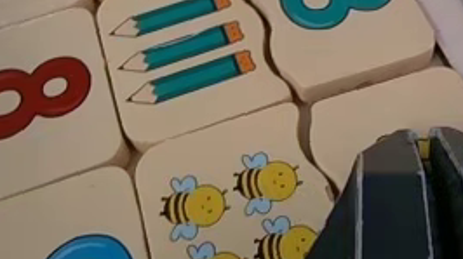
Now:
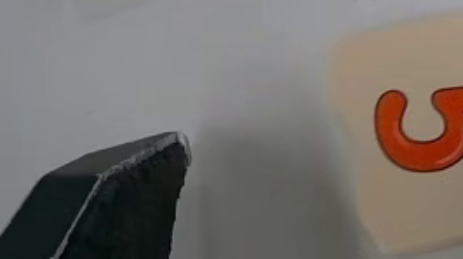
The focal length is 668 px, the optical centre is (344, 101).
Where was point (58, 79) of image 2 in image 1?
out of view
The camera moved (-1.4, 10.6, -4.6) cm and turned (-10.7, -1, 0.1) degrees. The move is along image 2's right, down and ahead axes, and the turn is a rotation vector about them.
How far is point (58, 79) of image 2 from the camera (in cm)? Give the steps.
In image 1: out of view, so can't triangulate
Depth by eye ~ 11.3 cm
